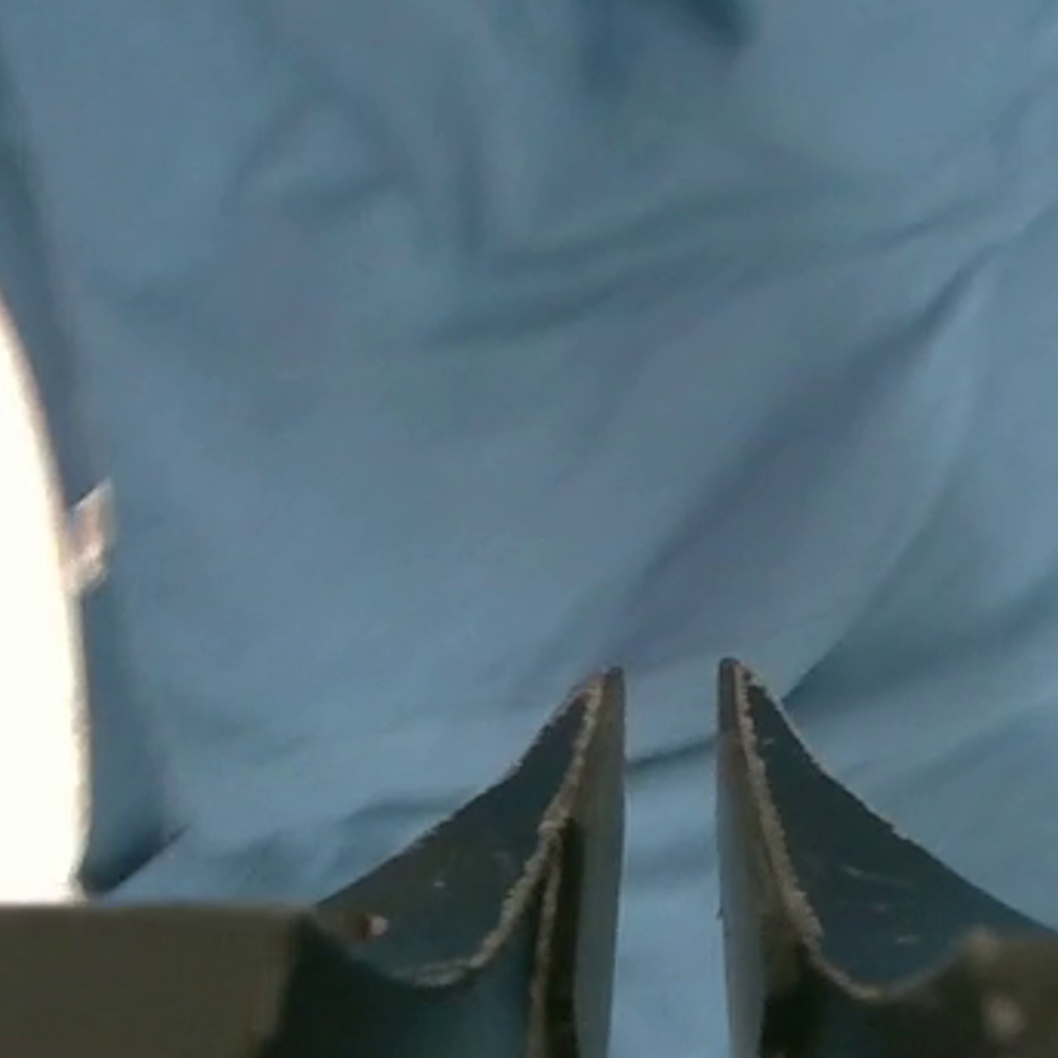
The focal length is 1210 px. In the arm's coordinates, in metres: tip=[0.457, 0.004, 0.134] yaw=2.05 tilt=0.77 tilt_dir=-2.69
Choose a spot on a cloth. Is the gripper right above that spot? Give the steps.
Cloth: pixel (1019, 275)
Going straight down, the gripper lands at: (659, 565)
Offset right in the image ≈ 0.080 m
Offset up in the image ≈ 0.063 m
Image right, in the arm's axes = (cos(yaw), sin(yaw)) = (cos(2.05), sin(2.05)) = (-0.461, 0.887)
Image up, in the arm's axes = (-sin(yaw), cos(yaw)) = (-0.887, -0.461)
Move = offset right × image right + offset up × image up = 0.080 × (-0.461, 0.887) + 0.063 × (-0.887, -0.461) = (-0.093, 0.042) m
New position = tip + move = (0.457, 0.004) + (-0.093, 0.042) = (0.364, 0.046) m
Length of the move = √((-0.093)² + 0.042²) = 0.102 m
Lined up (within 0.02 m)? 0.102 ≥ 0.02, so no
